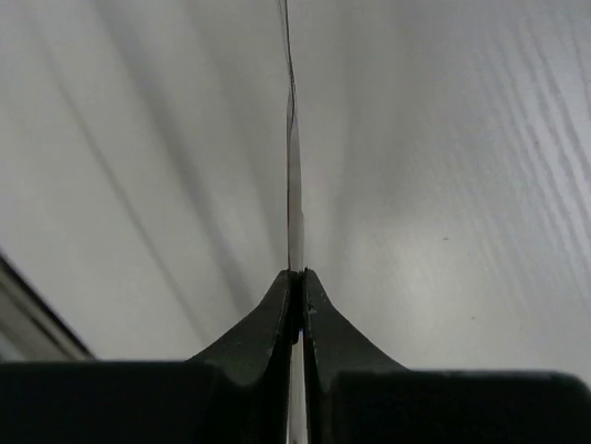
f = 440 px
<question>what is distance between pixel (59,38) and pixel (23,347)
Use meters.</question>
<answer>0.207 m</answer>
<question>For this image, determine the depth of pixel (384,359). Use meters.</question>
<answer>0.077 m</answer>
<question>Which is the more distant of pixel (39,226) and pixel (581,352)?</question>
<answer>pixel (39,226)</answer>
